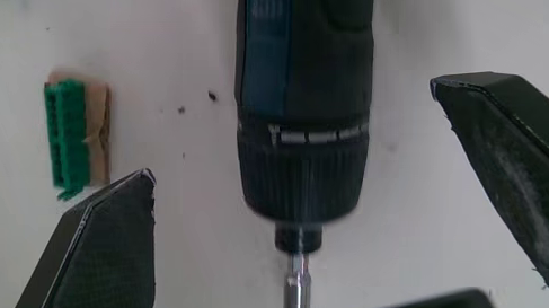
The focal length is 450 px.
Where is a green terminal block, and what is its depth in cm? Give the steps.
Pixel: (65, 102)
Edge pixels: (64, 82), (74, 195)
Apparent size = √((74 − 64)² + (195 − 82)²) = 113 px
Physical size ≈ 5.1 cm
Distance = focal length × physical size ÷ apparent size = 450 × 5.1 ÷ 113 = 20.3 cm
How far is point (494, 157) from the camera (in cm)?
8.2
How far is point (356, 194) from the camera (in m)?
0.132
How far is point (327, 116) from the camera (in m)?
0.121
